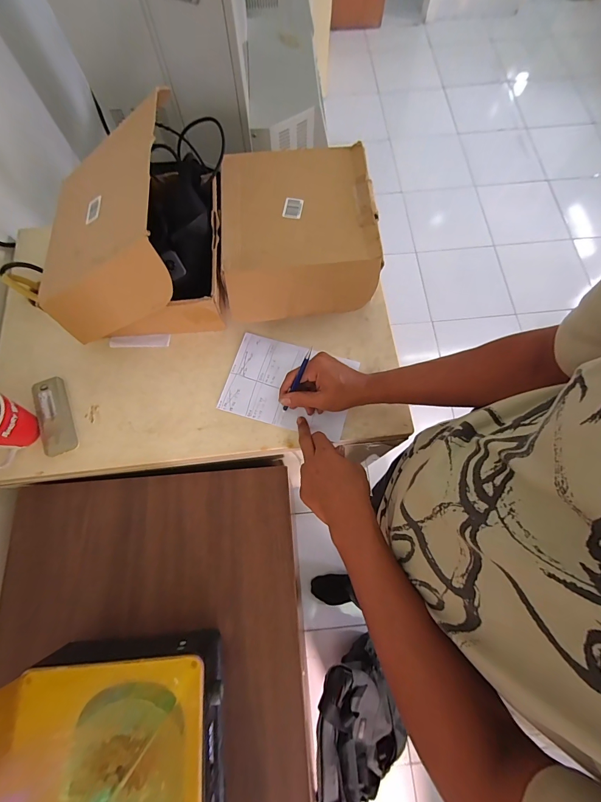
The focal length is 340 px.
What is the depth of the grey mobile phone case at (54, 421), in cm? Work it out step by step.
Opposite edges: (45, 380), (63, 454)
Actual size: about 12.2 cm
Size in the image = sqrt((63 - 45)^2 + (454 - 380)^2) = 76 px
Depth = focal length * actual size / size in the image = 340 * 12.2 / 76 = 54.6 cm
